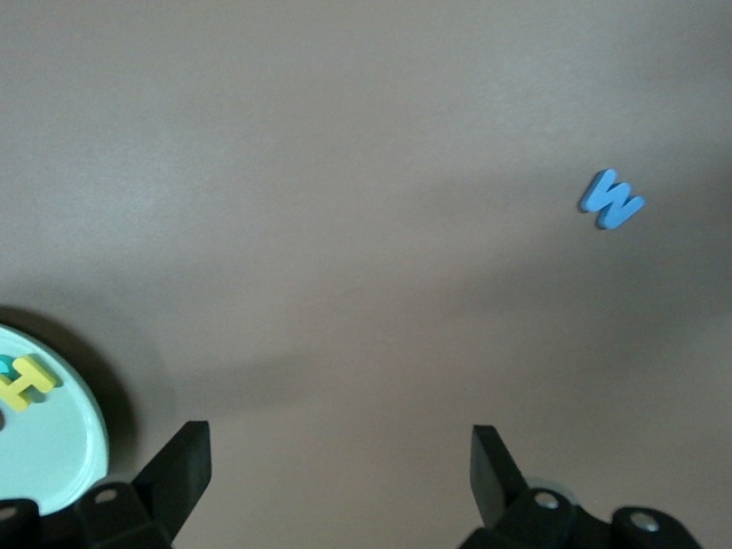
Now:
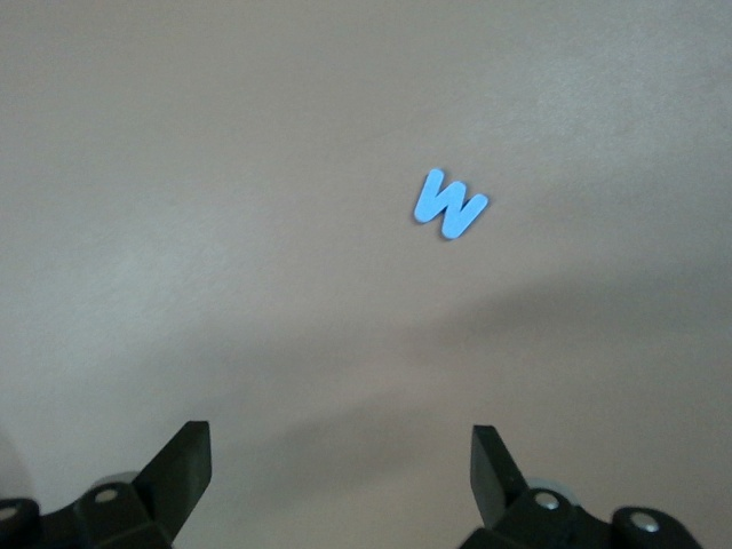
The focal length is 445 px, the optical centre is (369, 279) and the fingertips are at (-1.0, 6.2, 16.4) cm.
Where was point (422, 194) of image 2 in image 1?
[596, 188]
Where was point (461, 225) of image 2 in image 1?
[619, 219]
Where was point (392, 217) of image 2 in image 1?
[564, 204]
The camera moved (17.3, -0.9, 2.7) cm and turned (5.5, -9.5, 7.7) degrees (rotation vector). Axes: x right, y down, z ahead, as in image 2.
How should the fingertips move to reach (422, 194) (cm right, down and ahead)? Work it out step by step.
Match in image 1: (596, 188)
Lens distortion: small
With the camera's turn undone = (596, 188) rotated by (-5.5, 9.5, -7.7) degrees = (679, 188)
Parallax in x = 679 - 422 = 257 px
Pixels from centre = 679 - 369 = 310 px
Depth = (focal length × move right - pixels from centre × move ahead) / parallax = (445 × 17.3 - 310 × 2.7) / 257 = (7698.5 - 837) / 257 = 6861.5 / 257 = 26.7 cm
Right of the camera = (x - centre x) × depth / focal length = (422 - 369) × 26.7 / 445 = 3.2 cm
Down from the camera = (y - centre y) × depth / focal length = (194 - 279) × 26.7 / 445 = -5.1 cm
Offset = (right, down, depth) - fingertips = (3.2, -5.1, 26.7) - (-1.0, 6.2, 16.4) = (4.2, -11.3, 10.3) cm
Would the fingertips close on that exact spot? no
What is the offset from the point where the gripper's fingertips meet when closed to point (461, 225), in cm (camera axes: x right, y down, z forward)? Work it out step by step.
Match in image 1: (619, 219)
Lens distortion: small
With the camera's turn undone = (619, 219) rotated by (-5.5, 9.5, -7.7) degrees = (714, 216)
Parallax in x = 714 - 461 = 253 px
Pixels from centre = 714 - 369 = 345 px
Depth = (focal length × move right - pixels from centre × move ahead) / parallax = (445 × 17.3 - 345 × 2.7) / 253 = (7698.5 - 931.5) / 253 = 6767 / 253 = 26.7 cm
Right of the camera = (x - centre x) × depth / focal length = (461 - 369) × 26.7 / 445 = 5.5 cm
Down from the camera = (y - centre y) × depth / focal length = (225 - 279) × 26.7 / 445 = -3.2 cm
Offset = (right, down, depth) - fingertips = (5.5, -3.2, 26.7) - (-1.0, 6.2, 16.4) = (6.5, -9.4, 10.3) cm
Would the fingertips close on that exact spot? no
